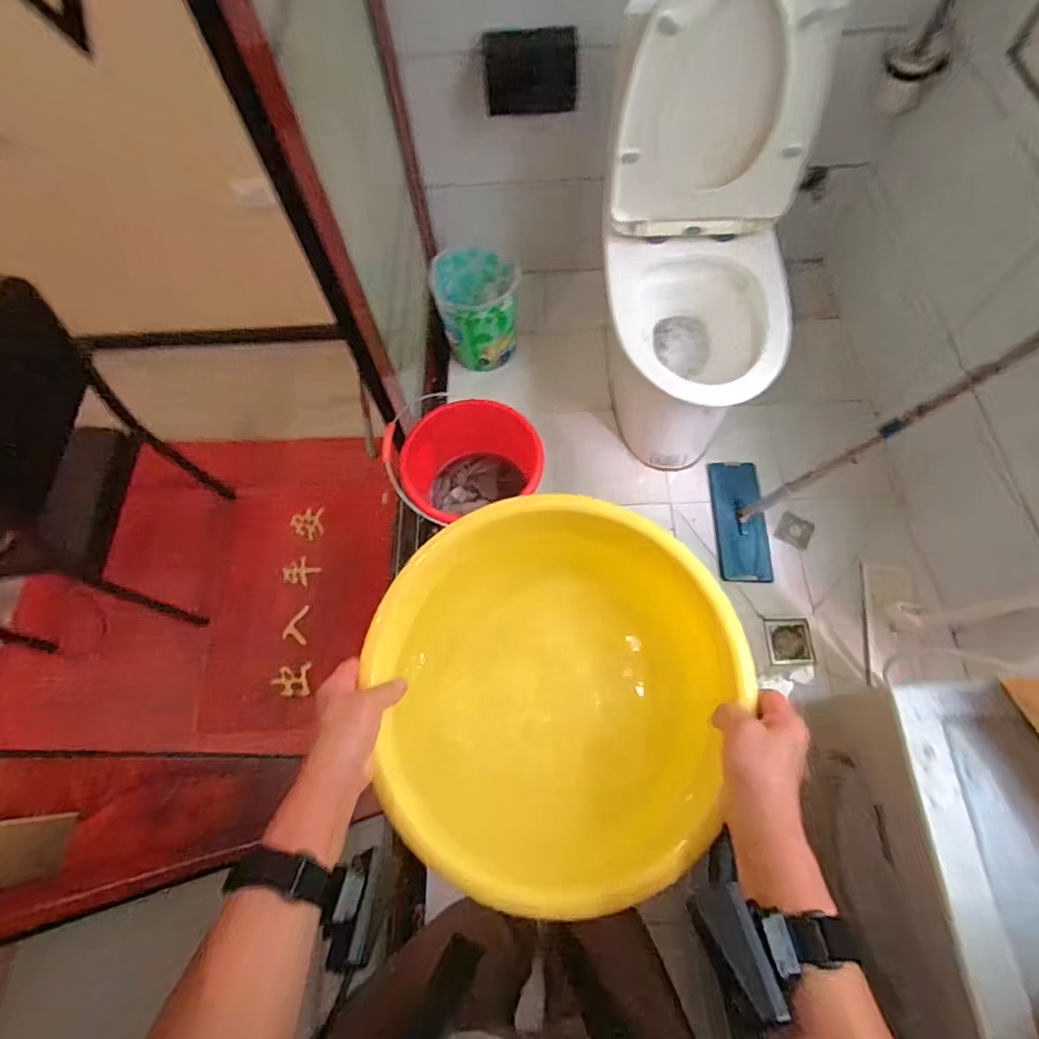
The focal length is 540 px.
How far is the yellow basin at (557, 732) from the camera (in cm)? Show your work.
Opposite edges: (552, 493), (552, 922)
Real size ≈ 41.1 cm
Apparent size = 922 - 493 = 429 px
Depth = focal length * real size / apparent size = 540 * 41.1 / 429 = 51.7 cm
